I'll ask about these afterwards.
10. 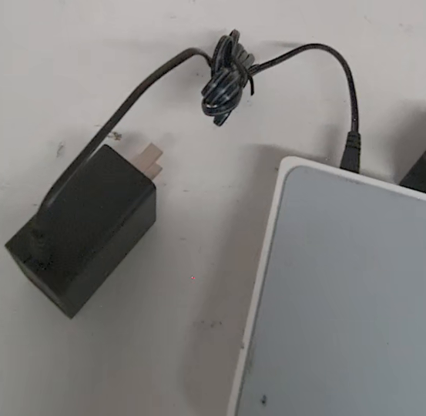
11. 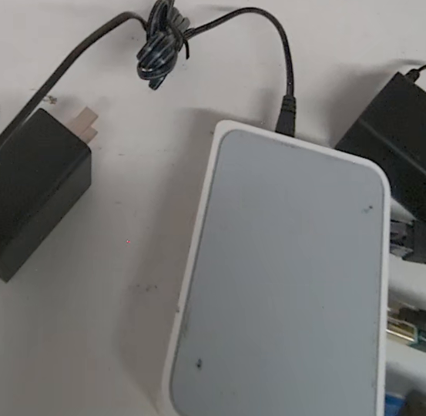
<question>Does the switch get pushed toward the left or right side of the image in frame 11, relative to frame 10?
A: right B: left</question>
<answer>B</answer>
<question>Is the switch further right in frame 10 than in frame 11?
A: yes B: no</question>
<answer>A</answer>
